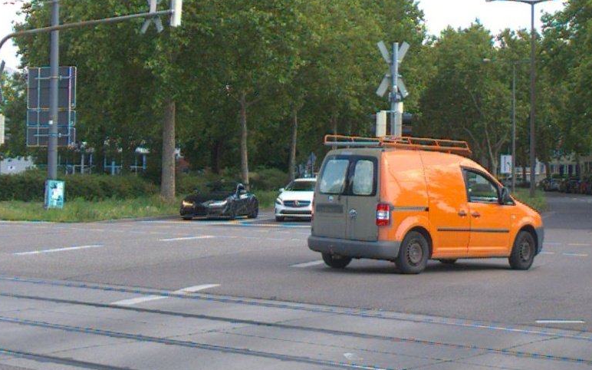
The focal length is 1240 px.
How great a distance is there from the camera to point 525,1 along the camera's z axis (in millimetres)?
70400

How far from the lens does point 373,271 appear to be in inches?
724

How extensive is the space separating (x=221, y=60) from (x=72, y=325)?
38.1 metres

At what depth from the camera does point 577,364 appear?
10.2 metres

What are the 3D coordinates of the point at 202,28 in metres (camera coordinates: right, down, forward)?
(-3.52, -5.62, 46.61)

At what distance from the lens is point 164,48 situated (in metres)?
45.7

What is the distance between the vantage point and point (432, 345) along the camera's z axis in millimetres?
11366

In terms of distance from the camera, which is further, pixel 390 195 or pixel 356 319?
pixel 390 195

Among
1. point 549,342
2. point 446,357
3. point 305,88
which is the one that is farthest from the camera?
point 305,88

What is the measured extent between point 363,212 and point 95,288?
4.21 m

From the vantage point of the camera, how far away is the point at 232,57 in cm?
5016

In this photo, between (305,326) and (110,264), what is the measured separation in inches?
287

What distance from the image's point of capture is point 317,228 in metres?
18.4

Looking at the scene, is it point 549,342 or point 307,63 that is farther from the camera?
point 307,63

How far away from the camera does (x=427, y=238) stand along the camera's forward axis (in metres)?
18.6

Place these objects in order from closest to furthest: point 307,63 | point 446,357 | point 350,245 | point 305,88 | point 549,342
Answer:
point 446,357
point 549,342
point 350,245
point 307,63
point 305,88

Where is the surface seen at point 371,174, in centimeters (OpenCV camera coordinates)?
(109, -14, 1792)

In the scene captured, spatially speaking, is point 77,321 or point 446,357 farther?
point 77,321

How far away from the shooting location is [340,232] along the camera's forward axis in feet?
59.3

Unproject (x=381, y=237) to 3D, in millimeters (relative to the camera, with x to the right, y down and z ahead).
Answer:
(1230, 716, 17904)

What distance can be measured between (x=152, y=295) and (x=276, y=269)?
160 inches

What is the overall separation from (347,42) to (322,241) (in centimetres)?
4490

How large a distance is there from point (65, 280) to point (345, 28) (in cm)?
4950
